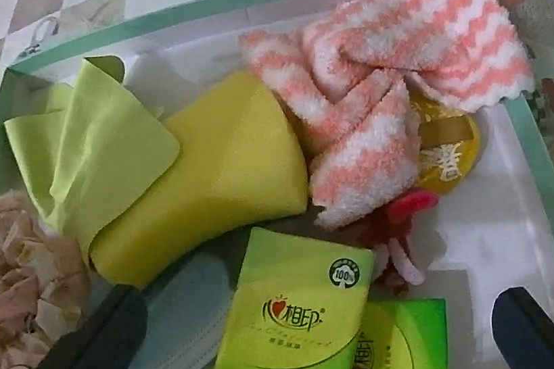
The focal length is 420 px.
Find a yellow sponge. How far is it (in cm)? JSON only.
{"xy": [239, 169], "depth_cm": 15.2}
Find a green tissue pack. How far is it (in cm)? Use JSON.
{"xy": [287, 347], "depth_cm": 13.1}
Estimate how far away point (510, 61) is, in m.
0.186
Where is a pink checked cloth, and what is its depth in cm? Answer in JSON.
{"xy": [437, 32], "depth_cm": 20.6}
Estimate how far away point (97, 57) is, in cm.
21.0
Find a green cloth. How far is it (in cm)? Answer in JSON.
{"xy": [92, 151], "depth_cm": 19.1}
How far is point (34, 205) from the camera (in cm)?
19.8
